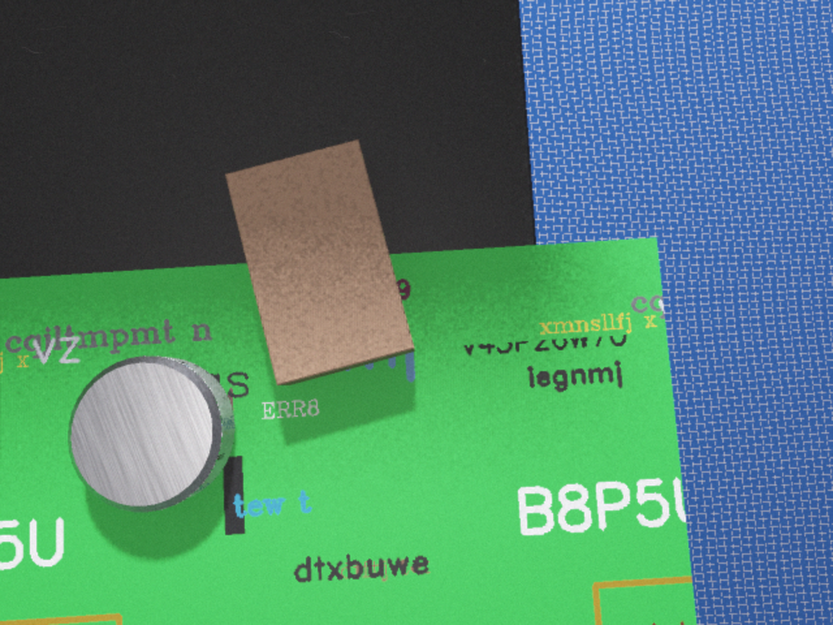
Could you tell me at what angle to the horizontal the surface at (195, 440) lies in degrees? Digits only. 0
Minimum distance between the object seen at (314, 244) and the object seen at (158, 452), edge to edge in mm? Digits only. 35
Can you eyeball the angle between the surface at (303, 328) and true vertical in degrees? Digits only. 90
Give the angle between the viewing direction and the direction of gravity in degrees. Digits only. 6
